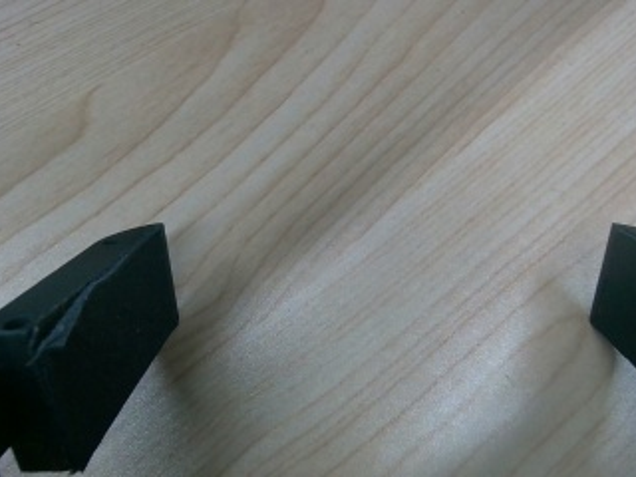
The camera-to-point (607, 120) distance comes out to 12.3 centimetres.
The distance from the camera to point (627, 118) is 12.3 centimetres.
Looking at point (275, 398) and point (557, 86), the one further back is point (557, 86).
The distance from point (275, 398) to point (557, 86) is 12.3 centimetres.
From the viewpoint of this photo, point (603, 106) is 12.5 centimetres away.
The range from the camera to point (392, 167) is 12.0 centimetres.
